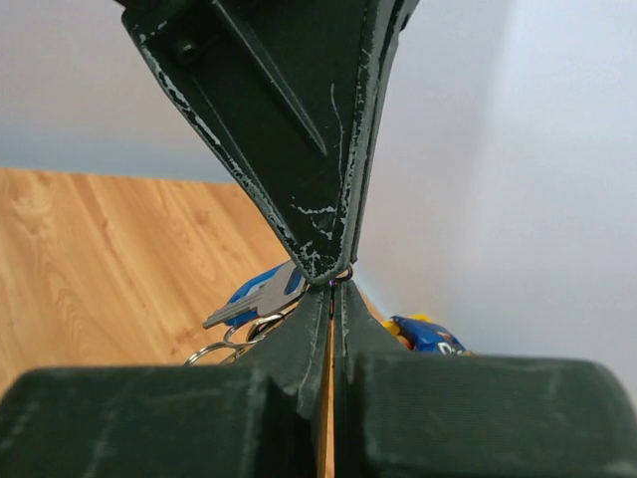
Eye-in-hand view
From where the camera sits, does pixel <413, 254> lie nearer than pixel <370, 38>? Format: JSON
=> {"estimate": false}
From the camera, how far is pixel <305, 228> in m? Round it. Format: JSON
=> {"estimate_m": 0.12}
So is pixel <279, 29> further from the camera than 0.3 meters, would you say? Format: JSON
=> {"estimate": false}
Say the depth of pixel <135, 275>. (Unit: m) Round it. Format: JSON
=> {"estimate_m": 0.58}
